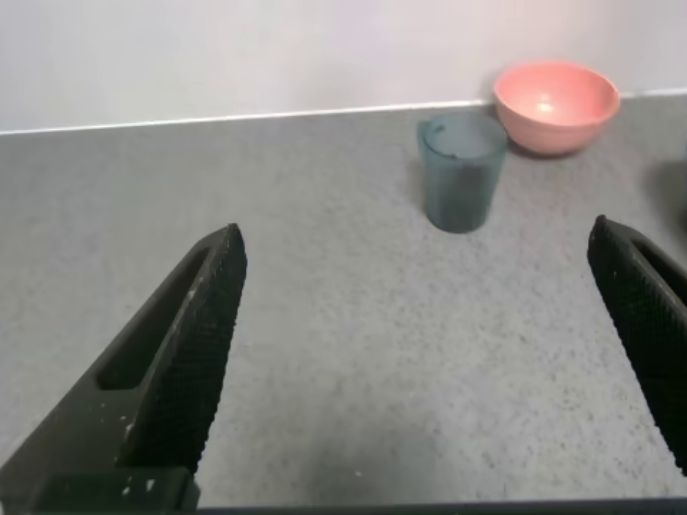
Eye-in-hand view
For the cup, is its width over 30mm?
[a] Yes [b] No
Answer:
a
